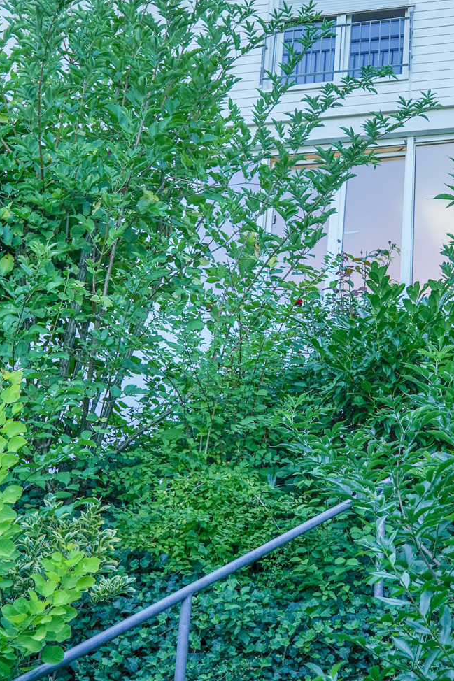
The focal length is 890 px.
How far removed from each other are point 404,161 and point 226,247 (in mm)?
5241

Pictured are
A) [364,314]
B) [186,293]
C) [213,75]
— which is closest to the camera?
[186,293]

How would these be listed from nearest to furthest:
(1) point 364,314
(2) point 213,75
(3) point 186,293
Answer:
(3) point 186,293
(2) point 213,75
(1) point 364,314

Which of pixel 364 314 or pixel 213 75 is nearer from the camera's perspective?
pixel 213 75

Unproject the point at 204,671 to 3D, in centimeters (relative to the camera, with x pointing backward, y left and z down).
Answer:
(-418, 9, 148)

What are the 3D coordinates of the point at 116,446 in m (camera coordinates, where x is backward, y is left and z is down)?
(-5.17, 0.62, 0.59)

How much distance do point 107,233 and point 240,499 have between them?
5.30 ft

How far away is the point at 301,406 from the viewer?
19.0 feet

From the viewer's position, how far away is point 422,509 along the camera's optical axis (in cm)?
216

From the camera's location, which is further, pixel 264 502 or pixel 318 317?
pixel 318 317

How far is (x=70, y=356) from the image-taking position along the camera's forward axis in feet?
15.6

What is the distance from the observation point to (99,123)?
501cm

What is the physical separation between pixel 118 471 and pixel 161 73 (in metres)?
2.26

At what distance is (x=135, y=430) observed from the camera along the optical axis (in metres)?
5.21

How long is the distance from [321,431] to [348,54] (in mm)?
6331

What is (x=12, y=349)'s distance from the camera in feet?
14.7

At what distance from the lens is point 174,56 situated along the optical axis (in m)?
4.94

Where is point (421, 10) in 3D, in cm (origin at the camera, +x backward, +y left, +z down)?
(-1003, -229, -389)

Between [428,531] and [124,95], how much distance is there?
11.3 ft

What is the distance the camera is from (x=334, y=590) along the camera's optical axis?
4859mm

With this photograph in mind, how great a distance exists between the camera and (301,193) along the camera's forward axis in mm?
5043

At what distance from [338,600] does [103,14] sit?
11.2 feet

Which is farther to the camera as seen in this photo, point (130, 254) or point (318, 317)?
point (318, 317)
